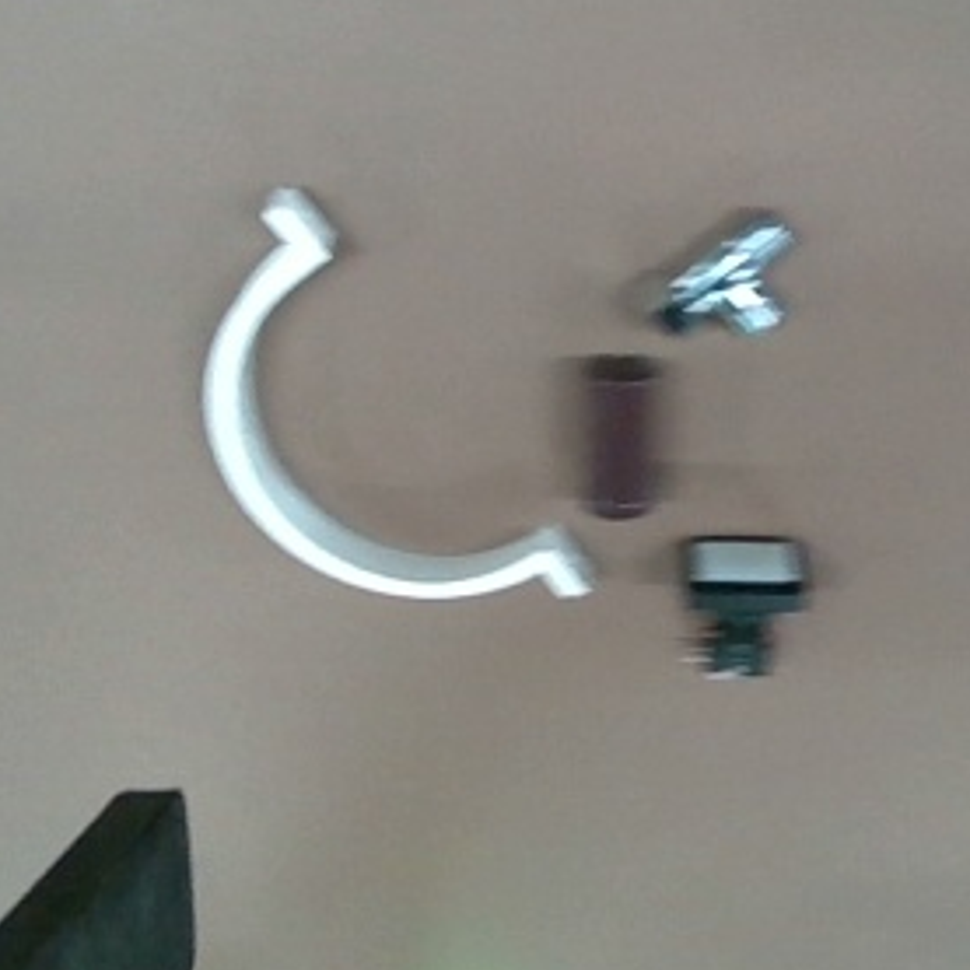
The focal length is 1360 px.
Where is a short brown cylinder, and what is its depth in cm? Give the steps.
Position in the image: (618, 379)
Edges: (623, 355), (623, 516)
Span in the image = 516 − 355 = 161 px
Actual span ≈ 6.6 cm
Distance = focal length × actual span / span in the image = 1360 × 6.6 / 161 = 55.8 cm
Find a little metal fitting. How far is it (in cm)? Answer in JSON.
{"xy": [719, 285], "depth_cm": 52.3}
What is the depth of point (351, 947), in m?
0.657
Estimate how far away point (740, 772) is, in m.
0.625
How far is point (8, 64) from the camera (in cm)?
50.2
